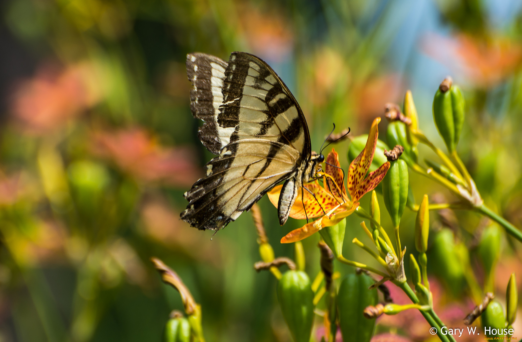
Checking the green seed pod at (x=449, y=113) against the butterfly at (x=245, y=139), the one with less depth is the green seed pod.
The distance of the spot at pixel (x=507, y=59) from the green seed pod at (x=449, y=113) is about 143 mm.
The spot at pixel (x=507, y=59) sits 320 mm from the camera.
